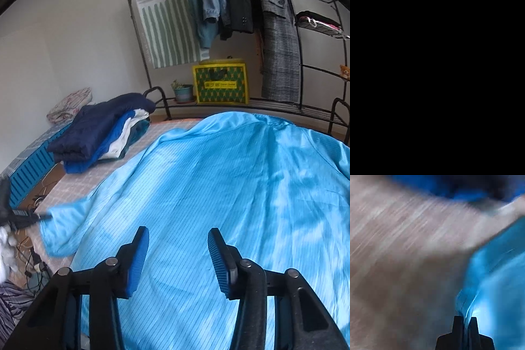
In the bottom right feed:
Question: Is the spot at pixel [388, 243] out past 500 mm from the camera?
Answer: no

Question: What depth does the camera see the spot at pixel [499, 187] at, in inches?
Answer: Depth: 8.8 in.

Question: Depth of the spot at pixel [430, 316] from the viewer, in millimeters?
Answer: It's roughly 179 mm from the lens.

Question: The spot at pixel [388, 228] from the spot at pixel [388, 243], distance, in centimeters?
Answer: Close to 2.4 cm.

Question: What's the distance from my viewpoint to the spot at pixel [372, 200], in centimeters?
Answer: That's 23.2 cm.

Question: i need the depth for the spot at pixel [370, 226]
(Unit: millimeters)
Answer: Depth: 209 mm.

